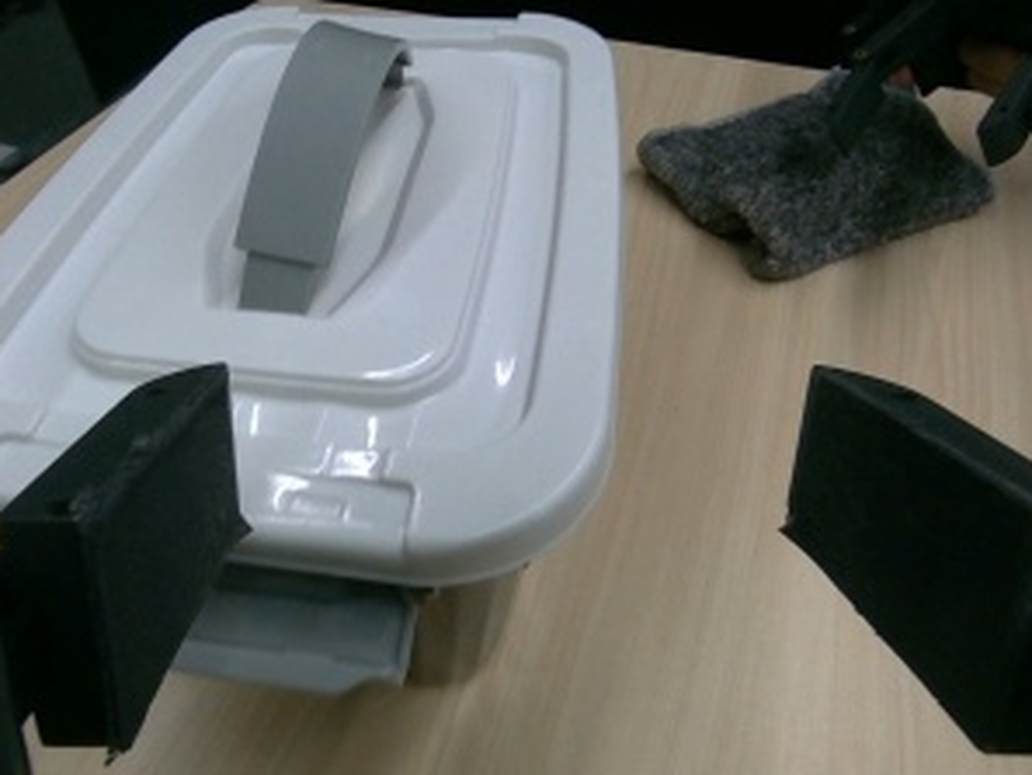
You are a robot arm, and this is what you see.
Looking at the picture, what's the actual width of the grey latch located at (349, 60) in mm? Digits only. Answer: 25
